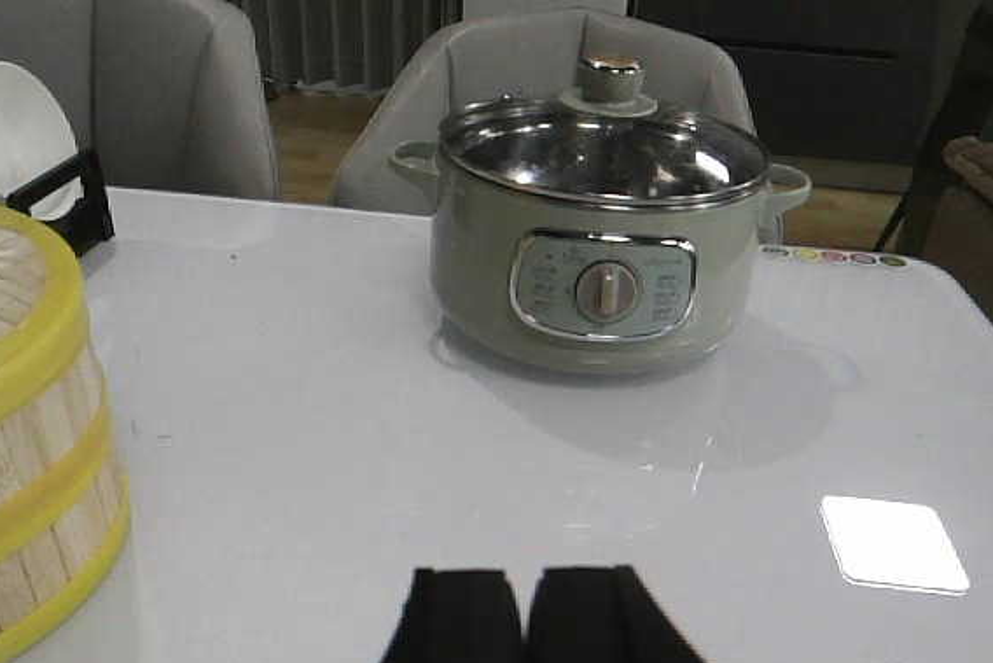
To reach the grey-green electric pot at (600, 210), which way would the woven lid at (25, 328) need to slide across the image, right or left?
Right.
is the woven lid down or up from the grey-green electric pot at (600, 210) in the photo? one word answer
Down.
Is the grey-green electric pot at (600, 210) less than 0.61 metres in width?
Yes.
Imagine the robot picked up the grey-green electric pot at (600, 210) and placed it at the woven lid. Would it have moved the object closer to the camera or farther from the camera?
Closer.
